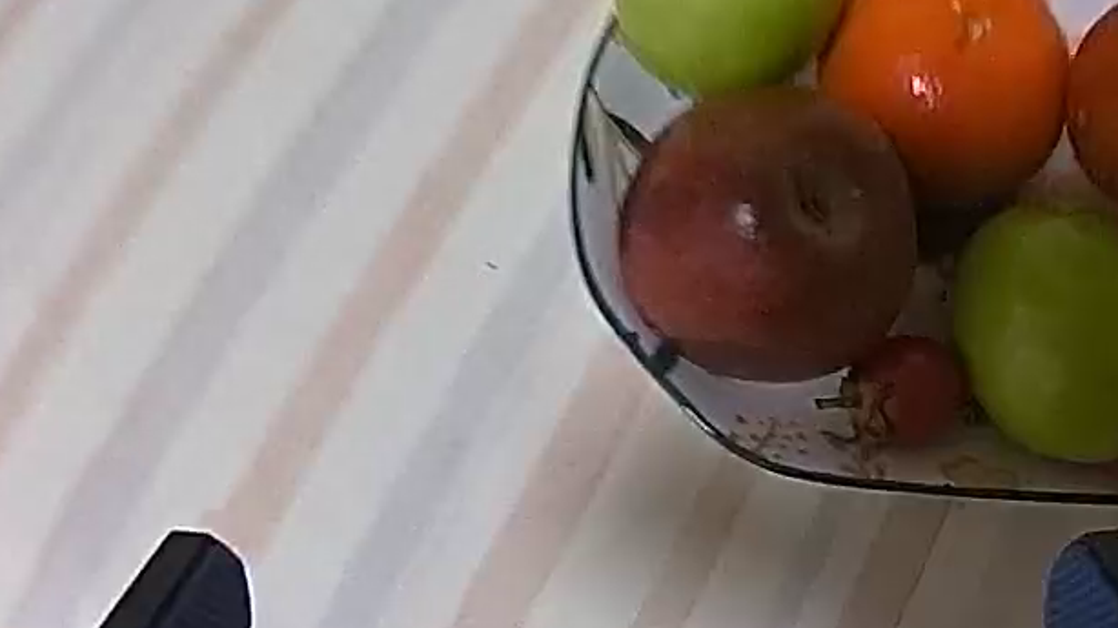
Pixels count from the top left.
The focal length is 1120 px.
<question>Does the red apple at (771, 215) surpass 40 mm in width?</question>
<answer>Yes.</answer>
<question>How far away from the viewer does the oval floral plate at (791, 428) sit (mm)? A rough figure will do. Number only.</question>
<answer>249</answer>
<question>Report the depth value at the red apple at (771, 215). I need it in mm. A rough figure will do. Number only.</question>
<answer>220</answer>
